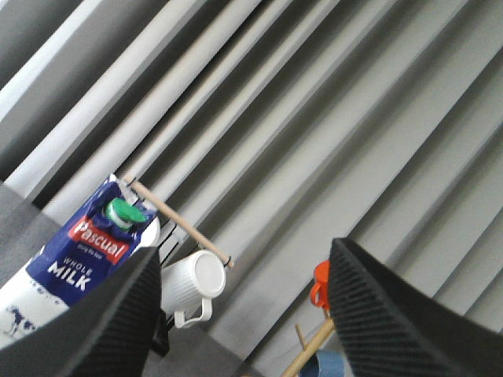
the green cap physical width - 1 inch
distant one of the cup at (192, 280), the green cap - the cup
